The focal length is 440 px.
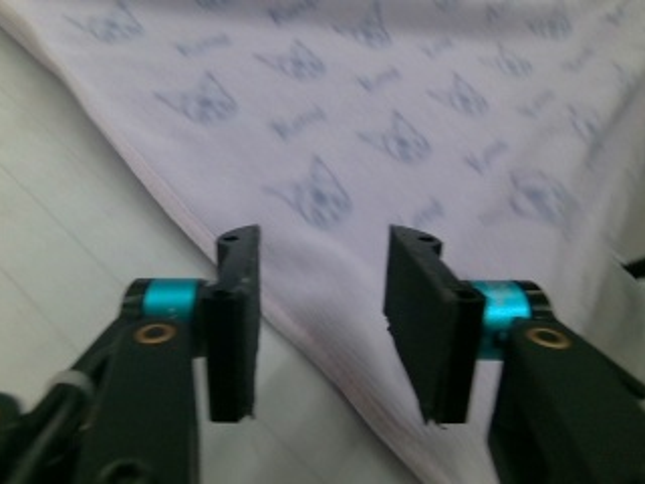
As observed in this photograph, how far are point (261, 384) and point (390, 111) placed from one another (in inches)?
5.02

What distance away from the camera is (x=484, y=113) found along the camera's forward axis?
20.8cm

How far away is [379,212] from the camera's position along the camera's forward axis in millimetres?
149

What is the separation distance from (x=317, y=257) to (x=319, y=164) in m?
0.05

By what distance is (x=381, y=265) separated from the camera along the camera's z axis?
5.10 inches

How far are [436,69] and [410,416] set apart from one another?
0.580ft

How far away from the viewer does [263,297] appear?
0.10 meters

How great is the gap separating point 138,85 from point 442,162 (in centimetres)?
12.0

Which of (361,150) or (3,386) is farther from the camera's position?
(361,150)

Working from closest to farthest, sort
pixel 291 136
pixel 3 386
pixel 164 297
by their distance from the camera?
pixel 164 297 < pixel 3 386 < pixel 291 136

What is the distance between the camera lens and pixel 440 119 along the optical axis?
195 mm

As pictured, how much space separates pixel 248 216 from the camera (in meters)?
0.13

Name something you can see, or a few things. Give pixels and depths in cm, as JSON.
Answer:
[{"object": "cloth", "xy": [379, 122], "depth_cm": 18.2}]

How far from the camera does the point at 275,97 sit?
17.2 cm

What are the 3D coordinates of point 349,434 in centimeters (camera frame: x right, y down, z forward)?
(0.6, 4.8, 10.9)

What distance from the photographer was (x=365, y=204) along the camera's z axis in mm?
150

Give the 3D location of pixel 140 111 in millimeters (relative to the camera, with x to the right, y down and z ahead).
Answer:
(-62, -44, 143)

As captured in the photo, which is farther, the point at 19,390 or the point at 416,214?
the point at 416,214
